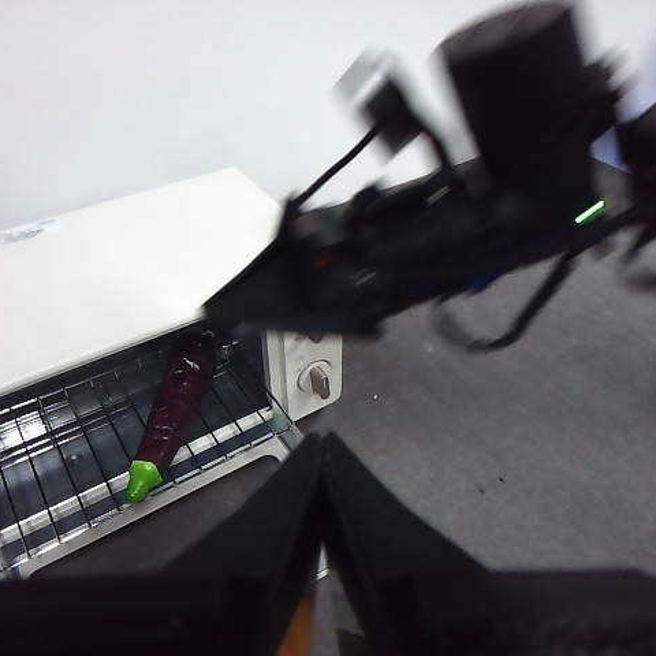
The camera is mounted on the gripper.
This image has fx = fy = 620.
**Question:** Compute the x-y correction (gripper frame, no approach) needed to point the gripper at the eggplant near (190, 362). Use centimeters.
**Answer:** left by 11.6 cm, then down by 15.0 cm

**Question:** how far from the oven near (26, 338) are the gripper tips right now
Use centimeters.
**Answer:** 39.2 cm

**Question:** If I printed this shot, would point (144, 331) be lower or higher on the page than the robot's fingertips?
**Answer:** higher

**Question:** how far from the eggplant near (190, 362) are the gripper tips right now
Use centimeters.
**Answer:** 44.1 cm

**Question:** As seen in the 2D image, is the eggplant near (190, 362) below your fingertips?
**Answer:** no

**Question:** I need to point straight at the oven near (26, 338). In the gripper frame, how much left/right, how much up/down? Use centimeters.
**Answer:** left by 21.4 cm, then down by 9.3 cm

